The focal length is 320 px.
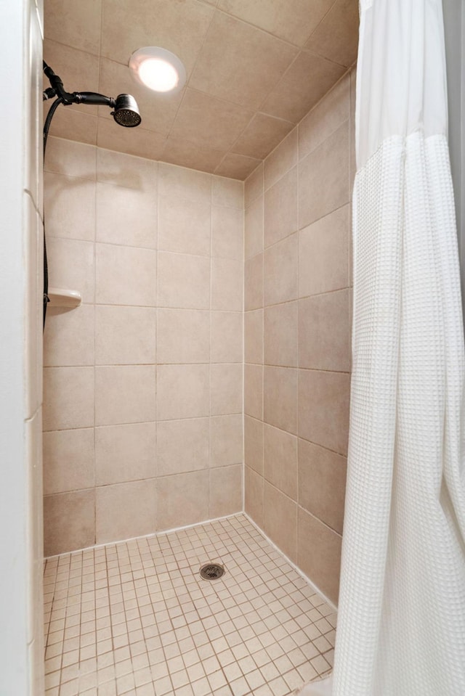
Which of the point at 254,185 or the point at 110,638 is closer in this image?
the point at 110,638

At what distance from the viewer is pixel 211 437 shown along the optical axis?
1.68 metres

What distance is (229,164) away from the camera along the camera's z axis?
1.60 metres

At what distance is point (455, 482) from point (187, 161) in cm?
166

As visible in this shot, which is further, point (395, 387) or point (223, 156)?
point (223, 156)

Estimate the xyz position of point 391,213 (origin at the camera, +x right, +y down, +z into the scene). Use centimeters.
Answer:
(32, -27, 64)

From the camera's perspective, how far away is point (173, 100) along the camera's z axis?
1.17 metres

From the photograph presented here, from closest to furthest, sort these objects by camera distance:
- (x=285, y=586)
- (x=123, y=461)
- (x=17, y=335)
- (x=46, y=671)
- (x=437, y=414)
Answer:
(x=17, y=335) → (x=437, y=414) → (x=46, y=671) → (x=285, y=586) → (x=123, y=461)

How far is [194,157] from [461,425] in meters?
1.55

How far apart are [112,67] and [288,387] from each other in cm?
131

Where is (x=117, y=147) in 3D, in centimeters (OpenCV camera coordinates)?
(-53, -91, 144)

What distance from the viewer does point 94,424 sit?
4.73ft

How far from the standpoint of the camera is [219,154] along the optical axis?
59.5 inches

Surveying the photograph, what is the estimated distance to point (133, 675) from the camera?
0.88m

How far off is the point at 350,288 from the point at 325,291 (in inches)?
4.9

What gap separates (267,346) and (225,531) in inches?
37.6

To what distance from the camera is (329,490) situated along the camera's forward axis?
44.5 inches

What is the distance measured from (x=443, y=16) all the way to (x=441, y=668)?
4.24 feet

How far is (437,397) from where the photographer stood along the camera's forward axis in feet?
1.92

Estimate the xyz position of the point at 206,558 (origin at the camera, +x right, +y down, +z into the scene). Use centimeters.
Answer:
(-11, 92, 138)

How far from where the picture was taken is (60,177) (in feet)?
4.54

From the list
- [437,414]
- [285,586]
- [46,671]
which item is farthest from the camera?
[285,586]

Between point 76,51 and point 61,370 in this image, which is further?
point 61,370
